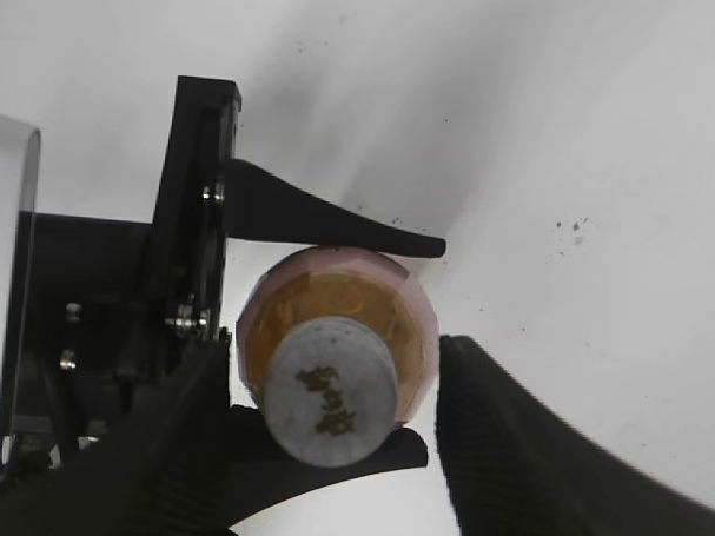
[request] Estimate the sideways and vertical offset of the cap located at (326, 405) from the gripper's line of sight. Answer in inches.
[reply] 0.1in left, 0.1in down
